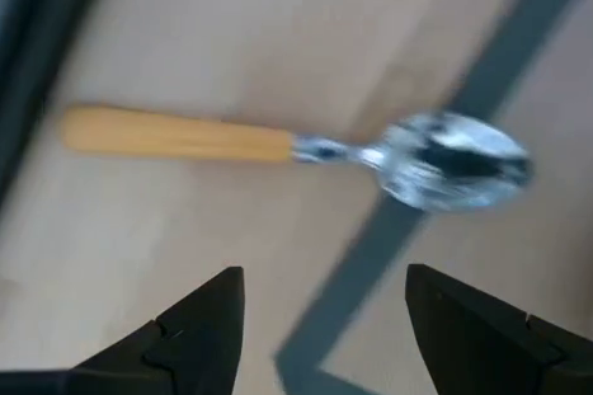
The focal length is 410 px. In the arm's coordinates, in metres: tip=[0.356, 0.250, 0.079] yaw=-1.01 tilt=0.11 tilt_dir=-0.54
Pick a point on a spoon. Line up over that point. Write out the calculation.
Spoon: pixel (295, 146)
Going straight down, the gripper lands at: (291, 199)
Offset right in the picture ≈ 0.001 m
Offset up in the picture ≈ 0.024 m
Picture right, in the arm's axes = (cos(yaw), sin(yaw)) = (cos(-1.01), sin(-1.01)) = (0.532, -0.847)
Picture up, in the arm's axes = (-sin(yaw), cos(yaw)) = (0.847, 0.532)
Move = offset right * picture right + offset up * picture up = 0.001 * (0.532, -0.847) + 0.024 * (0.847, 0.532) = (0.021, 0.012) m
New position = tip + move = (0.356, 0.250) + (0.021, 0.012) = (0.377, 0.262) m
Length of the move = sqrt(0.021^2 + 0.012^2) = 0.024 m
Lined up before the move (within 0.02 m)? 0.024 >= 0.02, so no
